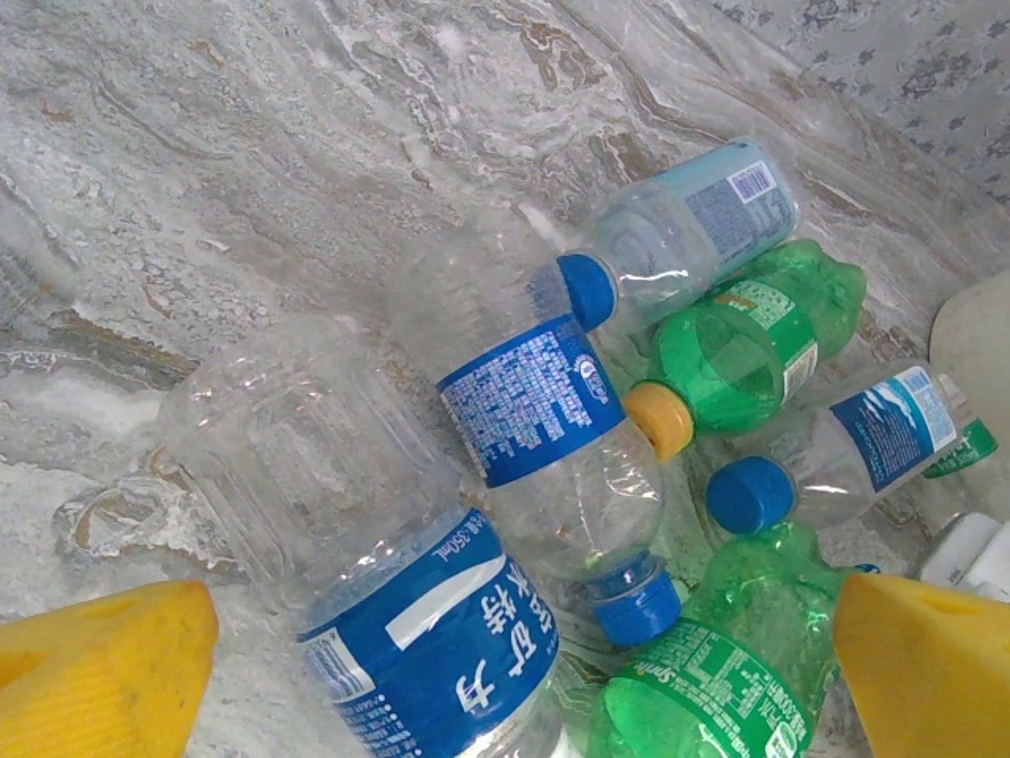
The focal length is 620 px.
Input: The blue label at pixel <444, 651> needs to end up where the green printed label at pixel <714, 678> is; how far left/right, up/down and forward/back should it go by the camera's axes? [cm]
Output: 8.1 centimeters right, 2.7 centimeters down, 4.2 centimeters forward.
Input: To land on the green bottle at pixel <731, 356>, should the green printed label at pixel <714, 678> move up or down on screen?
Output: Up.
Input: Pretend the robot grabs the blue label at pixel <444, 651> and brings it to the green bottle at pixel <731, 356>. Does the gripper carry it left or right in the frame?
Output: Right.
Input: Is the blue label at pixel <444, 651> supposed to come closer to the camera or go farther from the camera to get to the green bottle at pixel <731, 356>?
Output: Farther.
Input: In camera terms, the target is the blue-labelled bottle at pixel <485, 322>: what left/right, up/down and forward/back move should the green printed label at pixel <714, 678> make to get there? [cm]
Output: 7.2 centimeters left, 11.2 centimeters up, 0.3 centimeters forward.
Input: Is the width of the blue-labelled bottle at pixel <485, 322> greater than 3 centimeters? (yes/no)
Output: Yes.
